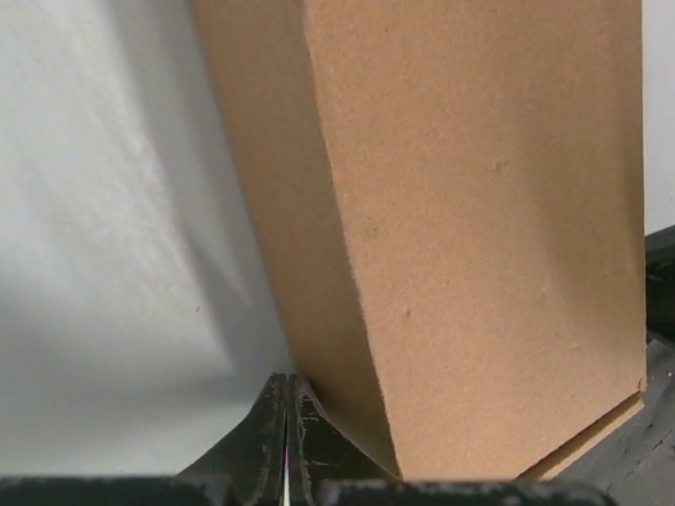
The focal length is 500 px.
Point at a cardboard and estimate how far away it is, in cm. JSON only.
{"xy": [437, 151], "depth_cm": 10.2}
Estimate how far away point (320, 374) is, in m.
0.133
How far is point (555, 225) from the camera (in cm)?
12.2
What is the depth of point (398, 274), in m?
0.104
